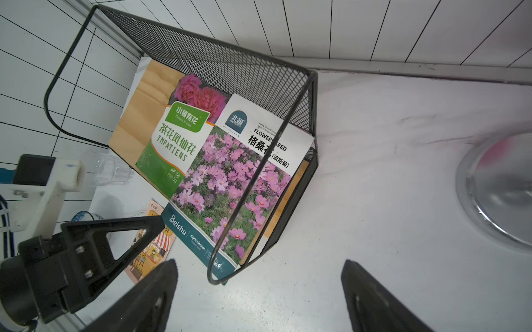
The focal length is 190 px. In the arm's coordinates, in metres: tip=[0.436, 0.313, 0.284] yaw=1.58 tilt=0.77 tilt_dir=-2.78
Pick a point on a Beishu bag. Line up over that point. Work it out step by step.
Beishu bag: at (219, 177)
Going straight down, the gripper lands at: (306, 232)
Gap right in the image ~ -0.080 m
Gap up in the image ~ 0.067 m
Image right, in the arm's axes = (cos(yaw), sin(yaw)) = (cos(1.58), sin(1.58)) = (-0.009, 1.000)
Image up, in the arm's axes = (-sin(yaw), cos(yaw)) = (-1.000, -0.009)
Move = gap right * image right + gap up * image up = -0.080 * (-0.009, 1.000) + 0.067 * (-1.000, -0.009) = (-0.066, -0.081) m
Target = tip + move = (0.436, 0.313) + (-0.066, -0.081) = (0.370, 0.232) m
Length of the move = sqrt((-0.066)**2 + (-0.081)**2) = 0.104 m
Lined up to begin with (within 0.02 m)? 0.104 >= 0.02, so no
